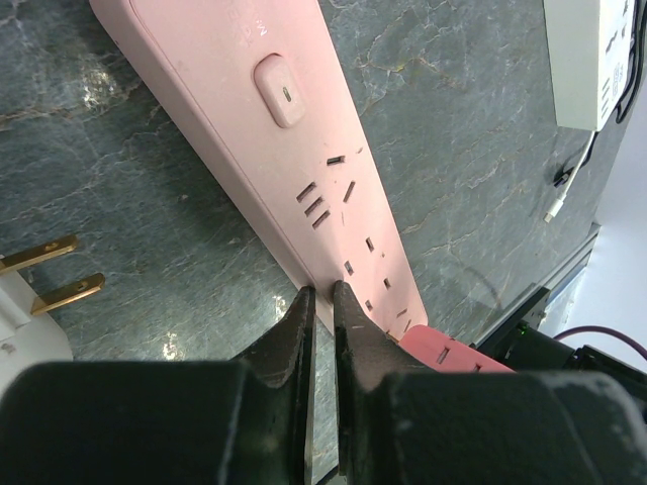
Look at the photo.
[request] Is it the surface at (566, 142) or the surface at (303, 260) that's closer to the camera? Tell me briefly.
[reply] That's the surface at (303, 260).
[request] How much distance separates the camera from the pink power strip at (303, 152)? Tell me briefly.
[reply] Close to 11.3 centimetres.
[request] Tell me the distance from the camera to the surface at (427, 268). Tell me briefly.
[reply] About 25.6 centimetres from the camera.
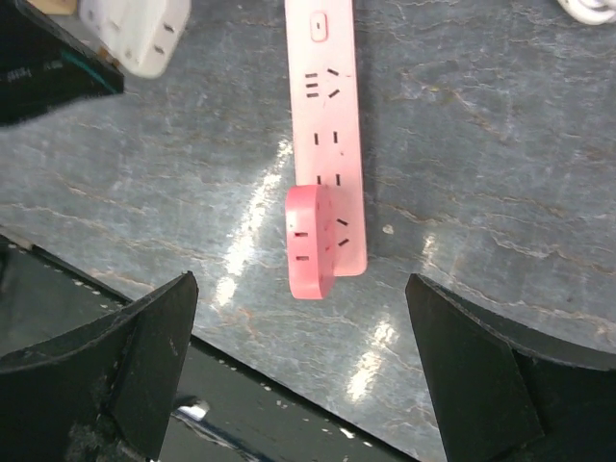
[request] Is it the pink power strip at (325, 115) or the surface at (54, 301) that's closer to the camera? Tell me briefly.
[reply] That's the pink power strip at (325, 115).
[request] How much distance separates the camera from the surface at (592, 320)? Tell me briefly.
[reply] Close to 25.2 centimetres.
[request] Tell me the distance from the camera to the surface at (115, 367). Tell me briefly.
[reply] About 8.7 centimetres from the camera.
